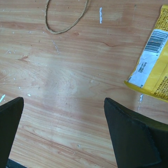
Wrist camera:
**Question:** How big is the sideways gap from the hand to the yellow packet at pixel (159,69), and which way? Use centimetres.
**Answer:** 12.0 centimetres right.

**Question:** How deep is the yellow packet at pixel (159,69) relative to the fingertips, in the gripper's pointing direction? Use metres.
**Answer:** 0.041 metres.

